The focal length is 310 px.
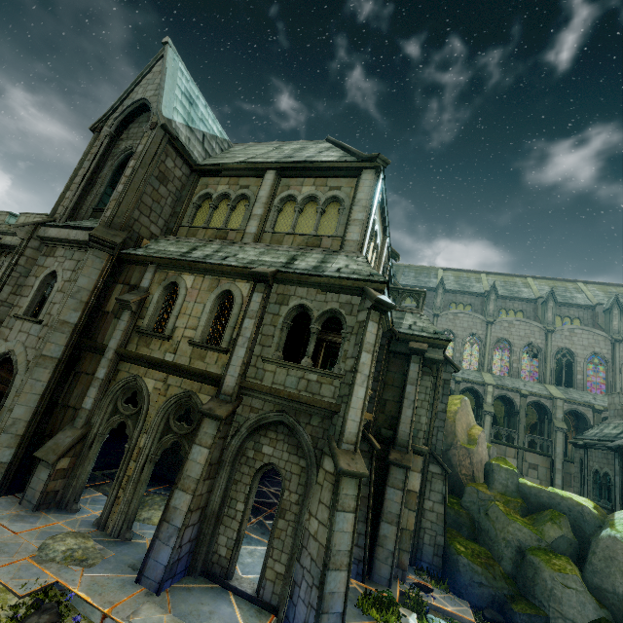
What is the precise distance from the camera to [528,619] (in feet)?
30.6

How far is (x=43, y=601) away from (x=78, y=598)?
59 centimetres

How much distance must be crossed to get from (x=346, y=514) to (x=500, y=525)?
8486mm

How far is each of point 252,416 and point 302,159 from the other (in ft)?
38.0

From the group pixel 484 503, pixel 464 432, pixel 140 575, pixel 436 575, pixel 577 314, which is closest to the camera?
pixel 140 575

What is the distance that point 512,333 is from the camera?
36.5m

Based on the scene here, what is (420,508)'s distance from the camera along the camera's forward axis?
1234cm

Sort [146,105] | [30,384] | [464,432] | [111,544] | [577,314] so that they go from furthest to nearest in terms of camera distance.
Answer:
[577,314], [464,432], [146,105], [30,384], [111,544]

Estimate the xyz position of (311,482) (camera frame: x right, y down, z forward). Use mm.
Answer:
(-12, 4291, 7824)

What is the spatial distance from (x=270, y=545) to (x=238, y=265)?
7.94m

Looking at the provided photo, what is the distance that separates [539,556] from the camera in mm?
10211

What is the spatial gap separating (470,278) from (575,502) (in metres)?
39.6

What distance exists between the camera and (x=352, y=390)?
7887mm

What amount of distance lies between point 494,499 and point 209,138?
22089 millimetres

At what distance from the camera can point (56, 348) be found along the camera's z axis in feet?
33.7

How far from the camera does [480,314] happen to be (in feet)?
136

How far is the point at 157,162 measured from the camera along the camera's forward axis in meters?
13.0

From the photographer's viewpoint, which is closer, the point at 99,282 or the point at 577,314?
the point at 99,282

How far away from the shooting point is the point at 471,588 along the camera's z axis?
10500 millimetres

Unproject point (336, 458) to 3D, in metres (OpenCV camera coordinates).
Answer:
(0.58, 3.40, 7.23)

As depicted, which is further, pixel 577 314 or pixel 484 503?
pixel 577 314

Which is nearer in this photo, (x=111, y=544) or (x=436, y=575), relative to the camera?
(x=111, y=544)

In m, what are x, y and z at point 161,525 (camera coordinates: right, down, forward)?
(-3.64, 5.18, 7.55)
